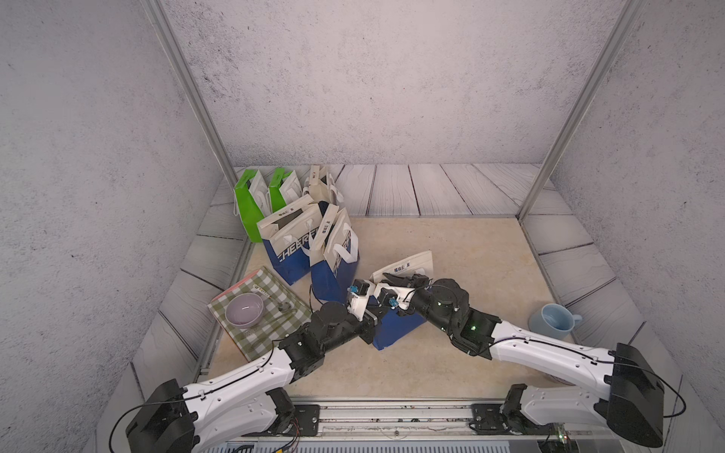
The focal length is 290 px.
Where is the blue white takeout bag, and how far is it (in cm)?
(287, 235), 87.3 cm
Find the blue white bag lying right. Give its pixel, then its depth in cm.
(334, 254), 84.0 cm
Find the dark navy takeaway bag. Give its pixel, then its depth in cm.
(320, 187), 99.7 cm
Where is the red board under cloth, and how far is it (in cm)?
(243, 281), 102.5 cm
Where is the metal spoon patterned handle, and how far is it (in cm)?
(283, 306), 95.1 cm
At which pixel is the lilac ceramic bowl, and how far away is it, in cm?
(246, 309), 92.9 cm
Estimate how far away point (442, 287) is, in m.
0.562
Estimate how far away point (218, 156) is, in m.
1.006
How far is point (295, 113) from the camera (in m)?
0.930
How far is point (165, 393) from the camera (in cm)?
43.3
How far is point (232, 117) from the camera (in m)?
0.939
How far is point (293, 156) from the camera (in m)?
1.055
